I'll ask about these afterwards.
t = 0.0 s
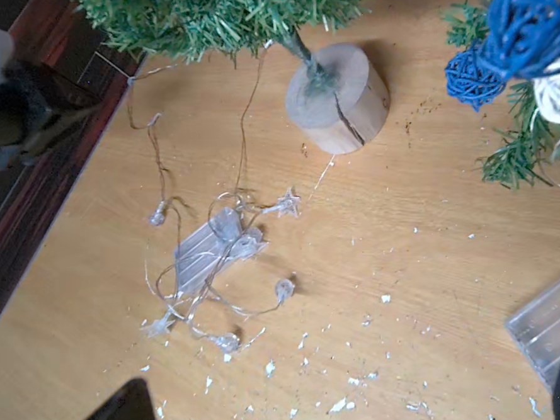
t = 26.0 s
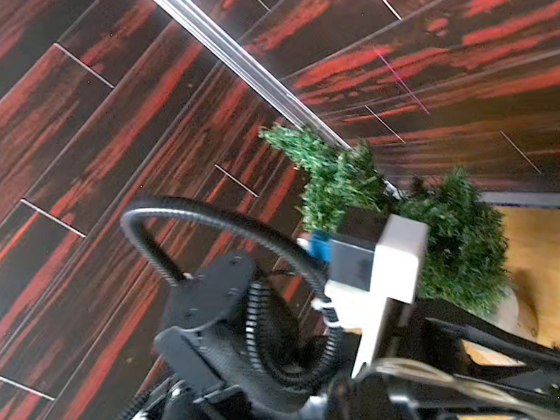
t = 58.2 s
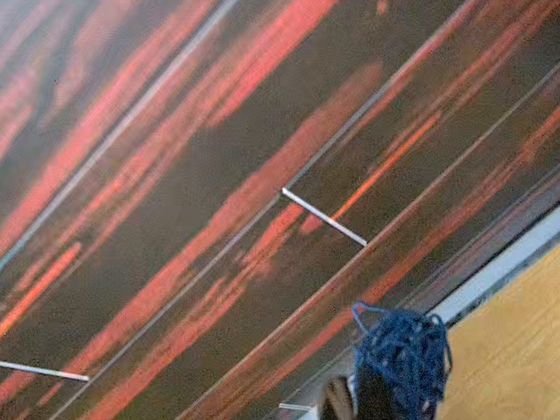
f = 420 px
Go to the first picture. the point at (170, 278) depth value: 0.505 m
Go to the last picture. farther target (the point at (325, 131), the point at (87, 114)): the point at (325, 131)
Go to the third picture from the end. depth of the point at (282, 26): 0.267 m
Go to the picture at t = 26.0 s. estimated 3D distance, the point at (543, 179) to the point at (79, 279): 0.820 m
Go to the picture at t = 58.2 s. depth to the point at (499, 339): 0.412 m
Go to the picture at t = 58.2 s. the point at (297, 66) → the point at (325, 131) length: 0.052 m
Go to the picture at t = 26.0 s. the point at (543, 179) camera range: 0.629 m
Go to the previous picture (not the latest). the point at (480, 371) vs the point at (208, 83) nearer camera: the point at (480, 371)
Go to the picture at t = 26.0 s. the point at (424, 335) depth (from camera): 0.252 m
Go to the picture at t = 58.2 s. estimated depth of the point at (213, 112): 0.270 m
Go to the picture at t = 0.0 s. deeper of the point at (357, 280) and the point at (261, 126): the point at (261, 126)
